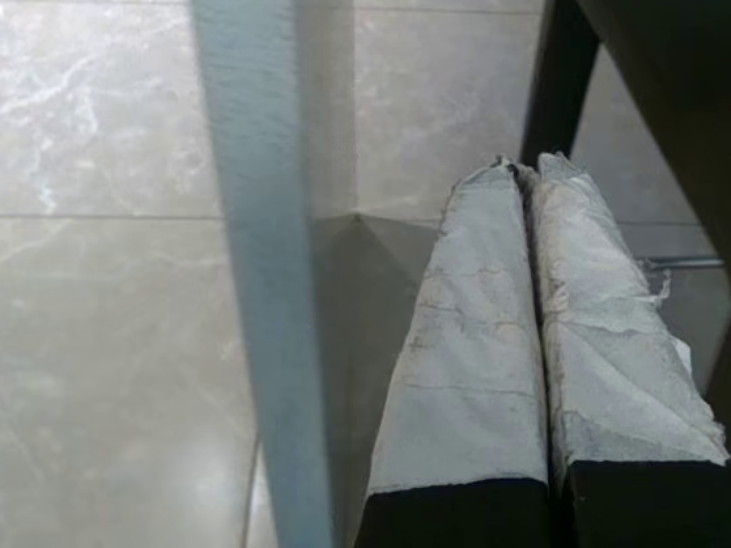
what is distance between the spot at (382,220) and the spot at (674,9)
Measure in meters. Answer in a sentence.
A string stretched from the spot at (382,220) to the spot at (674,9) would measure 0.725 m.
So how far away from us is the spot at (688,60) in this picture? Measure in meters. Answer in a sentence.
The spot at (688,60) appears at a camera distance of 0.436 m.
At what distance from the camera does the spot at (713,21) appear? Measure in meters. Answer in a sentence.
The camera sees the spot at (713,21) at a depth of 0.462 m.
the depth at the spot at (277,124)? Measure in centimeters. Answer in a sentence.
The depth of the spot at (277,124) is 33.0 cm.
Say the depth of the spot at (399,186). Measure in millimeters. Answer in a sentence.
The spot at (399,186) is at a depth of 1223 mm.
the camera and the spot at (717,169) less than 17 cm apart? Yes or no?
no
